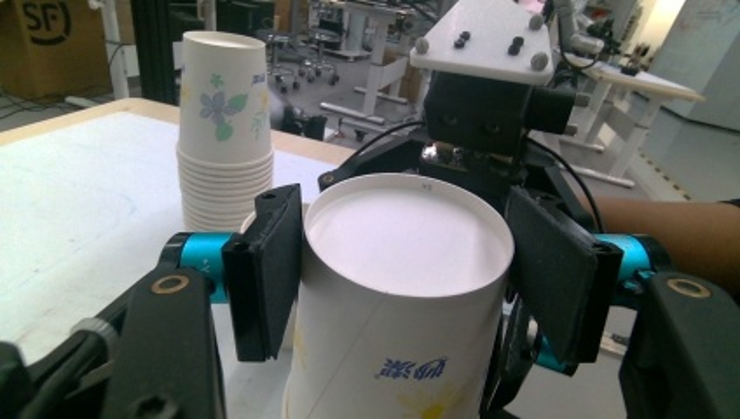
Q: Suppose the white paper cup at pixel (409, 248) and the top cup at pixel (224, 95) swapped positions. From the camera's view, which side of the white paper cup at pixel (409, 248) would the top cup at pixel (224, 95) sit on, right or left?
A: right
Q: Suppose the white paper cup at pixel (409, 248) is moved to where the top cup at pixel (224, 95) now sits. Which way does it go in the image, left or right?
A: left
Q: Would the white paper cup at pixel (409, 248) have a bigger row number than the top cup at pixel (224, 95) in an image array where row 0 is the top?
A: yes
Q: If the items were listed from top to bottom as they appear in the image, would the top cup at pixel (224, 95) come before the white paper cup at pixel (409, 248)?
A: yes
